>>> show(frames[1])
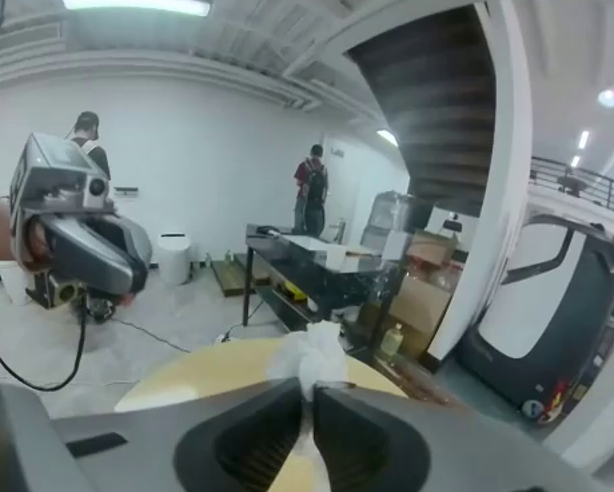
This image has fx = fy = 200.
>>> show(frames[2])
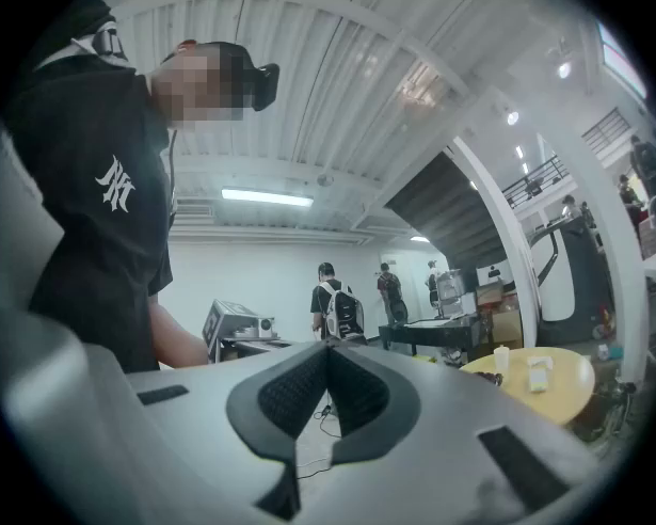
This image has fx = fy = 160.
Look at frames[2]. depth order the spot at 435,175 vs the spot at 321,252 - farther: spot at 321,252
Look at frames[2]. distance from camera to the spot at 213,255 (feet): 9
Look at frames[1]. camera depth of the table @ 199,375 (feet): 1
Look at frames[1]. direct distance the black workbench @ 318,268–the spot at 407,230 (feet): 5
